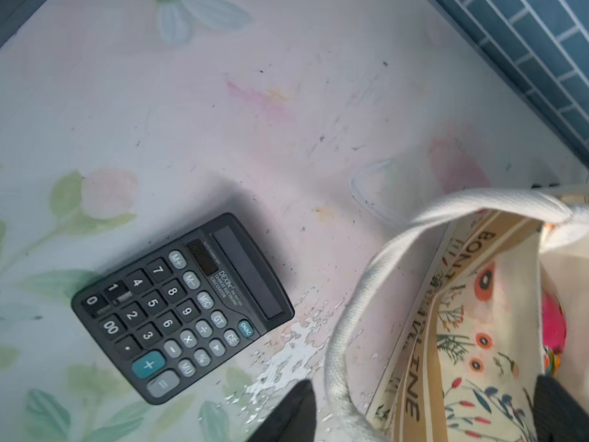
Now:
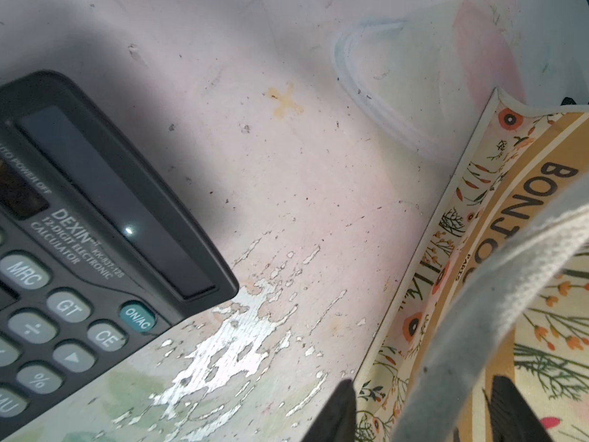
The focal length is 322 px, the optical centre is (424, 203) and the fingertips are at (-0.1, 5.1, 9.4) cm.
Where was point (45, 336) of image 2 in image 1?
[207, 334]
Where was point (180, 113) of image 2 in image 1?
[272, 224]
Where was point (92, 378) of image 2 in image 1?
[222, 362]
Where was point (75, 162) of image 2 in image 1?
[231, 249]
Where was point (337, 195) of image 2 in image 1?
[354, 264]
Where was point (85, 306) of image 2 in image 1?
[225, 320]
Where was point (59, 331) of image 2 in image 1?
[213, 332]
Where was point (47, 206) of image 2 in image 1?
[217, 269]
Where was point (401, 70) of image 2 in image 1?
[393, 185]
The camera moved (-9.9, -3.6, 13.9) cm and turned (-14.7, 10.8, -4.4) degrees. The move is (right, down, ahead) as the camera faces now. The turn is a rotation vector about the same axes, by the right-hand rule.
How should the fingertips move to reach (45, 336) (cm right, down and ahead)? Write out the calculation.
Same point in image 1: (207, 334)
Lens distortion: small, but non-square pixels can throw off triangulation
Estimated depth ≈ 14.8 cm
Right of the camera ≈ -17.5 cm
Down from the camera ≈ 5.6 cm
From the fingertips = (right, down, depth) − fingertips = (-17.5, 5.6, 14.8) − (-0.1, 5.1, 9.4) = (-17.4, 0.5, 5.4) cm
Between the fingers? no
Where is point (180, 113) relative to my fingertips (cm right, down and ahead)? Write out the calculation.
Same point in image 1: (272, 224)
Lens distortion: small
Corrected for the turn = (272, 224) rotated by (14.7, -10.8, 4.4) degrees = (187, 122)
Shift in y = 122 − 113 = 9 px, too small to triangulate
Estimated depth ≈ 18.3 cm
Right of the camera ≈ -13.8 cm
Down from the camera ≈ -4.9 cm
From the fingertips = (right, down, depth) − fingertips = (-13.8, -4.9, 18.3) − (-0.1, 5.1, 9.4) = (-13.7, -10.0, 8.9) cm
Between the fingers? no
